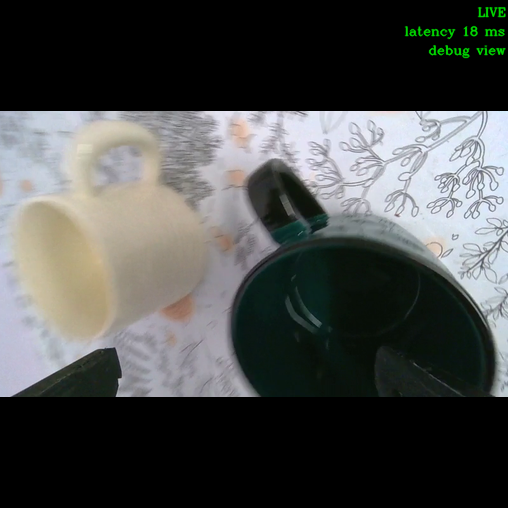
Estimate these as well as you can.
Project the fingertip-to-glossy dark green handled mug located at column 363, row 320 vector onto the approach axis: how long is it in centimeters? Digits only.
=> 6.3
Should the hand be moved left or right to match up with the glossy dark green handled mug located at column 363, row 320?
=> right
